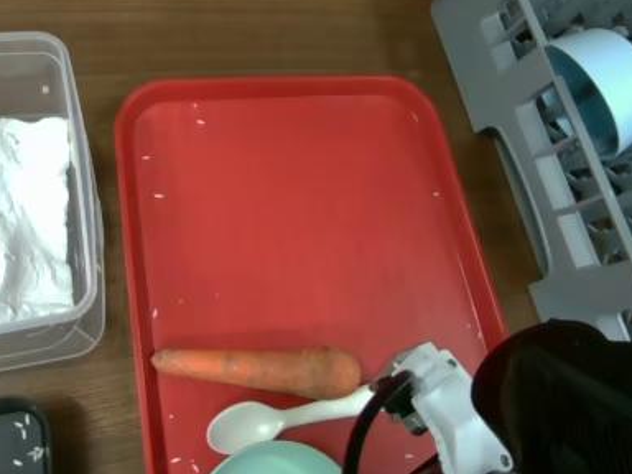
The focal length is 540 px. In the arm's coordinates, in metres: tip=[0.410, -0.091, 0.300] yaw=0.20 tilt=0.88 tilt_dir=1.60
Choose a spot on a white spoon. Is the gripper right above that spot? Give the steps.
White spoon: pixel (249, 425)
Where the gripper would land: (152, 400)
Offset right in the image ≈ 0.067 m
Offset up in the image ≈ -0.016 m
Image right, in the arm's axes = (cos(yaw), sin(yaw)) = (cos(0.20), sin(0.20)) = (0.980, 0.199)
Image up, in the arm's axes = (-sin(yaw), cos(yaw)) = (-0.199, 0.980)
Move = offset right × image right + offset up × image up = 0.067 × (0.980, 0.199) + (-0.016) × (-0.199, 0.980) = (0.069, -0.002) m
Target = tip + move = (0.410, -0.091) + (0.069, -0.002) = (0.479, -0.093) m
Distance to move = √(0.069² + (-0.002)²) = 0.069 m
Lined up (within 0.02 m)? 0.069 ≥ 0.02, so no
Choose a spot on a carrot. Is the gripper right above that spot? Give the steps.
Carrot: pixel (315, 372)
Where the gripper would land: (152, 400)
Offset right in the image ≈ 0.108 m
Offset up in the image ≈ 0.019 m
Image right, in the arm's axes = (cos(yaw), sin(yaw)) = (cos(0.20), sin(0.20)) = (0.980, 0.199)
Image up, in the arm's axes = (-sin(yaw), cos(yaw)) = (-0.199, 0.980)
Move = offset right × image right + offset up × image up = 0.108 × (0.980, 0.199) + 0.019 × (-0.199, 0.980) = (0.102, 0.040) m
Target = tip + move = (0.410, -0.091) + (0.102, 0.040) = (0.512, -0.051) m
Distance to move = √(0.102² + 0.040²) = 0.110 m
Lined up (within 0.02 m)? 0.110 ≥ 0.02, so no
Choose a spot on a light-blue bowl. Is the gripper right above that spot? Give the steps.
Light-blue bowl: pixel (292, 453)
Where the gripper would land: (152, 400)
Offset right in the image ≈ 0.093 m
Offset up in the image ≈ -0.032 m
Image right, in the arm's axes = (cos(yaw), sin(yaw)) = (cos(0.20), sin(0.20)) = (0.980, 0.199)
Image up, in the arm's axes = (-sin(yaw), cos(yaw)) = (-0.199, 0.980)
Move = offset right × image right + offset up × image up = 0.093 × (0.980, 0.199) + (-0.032) × (-0.199, 0.980) = (0.098, -0.013) m
Target = tip + move = (0.410, -0.091) + (0.098, -0.013) = (0.508, -0.104) m
Distance to move = √(0.098² + (-0.013)²) = 0.099 m
Lined up (within 0.02 m)? 0.099 ≥ 0.02, so no
